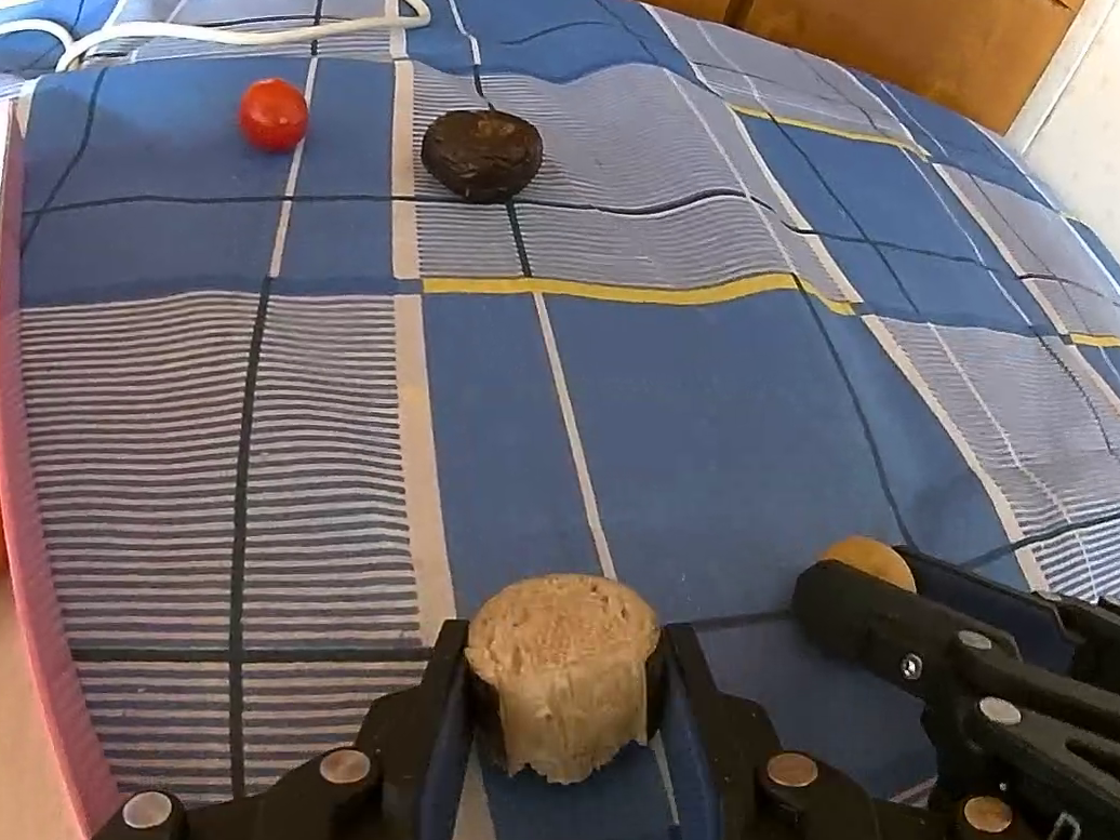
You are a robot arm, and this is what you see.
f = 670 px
Q: If the aim is to nudge the dark wrinkled fruit at pixel [489, 154] so it ends up further from the small red tomato at pixel [272, 109], should the gripper contact the dark wrinkled fruit at pixel [489, 154] on its left or right side from the camera's perspective?
A: left
Q: If I put my fingers on the right side of the tan cut chunk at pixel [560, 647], from the camera's view, are they between the tan cut chunk and the small red tomato at pixel [272, 109]?
A: no
Q: If a depth image from this camera shows near things brighter, would the dark wrinkled fruit at pixel [489, 154] appear darker than the tan cut chunk?
A: yes
Q: Suppose the tan cut chunk and the dark wrinkled fruit at pixel [489, 154] traded spots. Would the tan cut chunk then be farther from the camera than the dark wrinkled fruit at pixel [489, 154]?
A: yes
